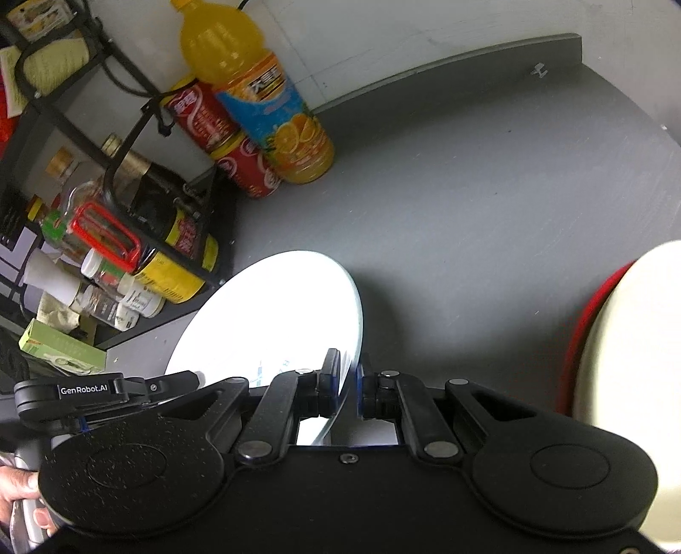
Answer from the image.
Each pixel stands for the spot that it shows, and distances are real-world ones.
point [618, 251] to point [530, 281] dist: 9.4cm
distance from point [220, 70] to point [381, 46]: 20.0cm
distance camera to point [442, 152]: 32.1cm
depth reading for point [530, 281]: 23.0cm
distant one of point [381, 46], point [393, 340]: point [381, 46]
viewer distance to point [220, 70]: 23.4cm
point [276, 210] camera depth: 38.3cm
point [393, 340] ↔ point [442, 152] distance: 21.1cm
